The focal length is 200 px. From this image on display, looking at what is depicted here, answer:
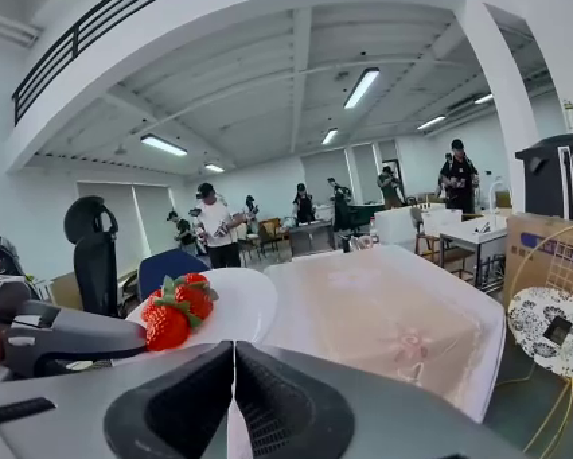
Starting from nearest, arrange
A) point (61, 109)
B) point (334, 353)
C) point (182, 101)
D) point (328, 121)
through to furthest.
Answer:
point (334, 353) < point (61, 109) < point (182, 101) < point (328, 121)

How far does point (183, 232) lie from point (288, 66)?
3.859m

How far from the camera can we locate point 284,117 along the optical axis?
3.857 metres

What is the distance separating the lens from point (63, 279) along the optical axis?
1.761 metres

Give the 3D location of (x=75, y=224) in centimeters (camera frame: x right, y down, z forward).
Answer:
(-69.0, -3.0, 44.9)

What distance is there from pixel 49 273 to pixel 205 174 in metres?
4.223

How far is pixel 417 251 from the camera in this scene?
2.804 m

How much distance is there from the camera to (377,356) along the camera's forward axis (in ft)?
1.114

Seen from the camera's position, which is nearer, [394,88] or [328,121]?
[394,88]

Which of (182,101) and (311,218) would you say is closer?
(182,101)

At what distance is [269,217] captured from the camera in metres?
5.177

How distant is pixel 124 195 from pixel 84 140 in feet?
5.863

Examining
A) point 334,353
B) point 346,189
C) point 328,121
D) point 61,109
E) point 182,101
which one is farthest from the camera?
point 346,189

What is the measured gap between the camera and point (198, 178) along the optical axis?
5.020 metres

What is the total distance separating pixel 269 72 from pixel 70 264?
408.3 cm

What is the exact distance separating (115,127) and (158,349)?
3386 millimetres

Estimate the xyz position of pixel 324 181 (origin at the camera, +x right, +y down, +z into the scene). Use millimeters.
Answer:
(1004, -1239, 5311)

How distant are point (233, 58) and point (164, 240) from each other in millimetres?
4384

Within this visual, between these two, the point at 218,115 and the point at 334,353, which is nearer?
the point at 334,353

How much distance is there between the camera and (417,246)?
110.52 inches

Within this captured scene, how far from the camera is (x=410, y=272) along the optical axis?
63.9 cm

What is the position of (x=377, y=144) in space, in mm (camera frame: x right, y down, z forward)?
(2484, -2238, 5300)

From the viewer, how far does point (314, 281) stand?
2.353 ft
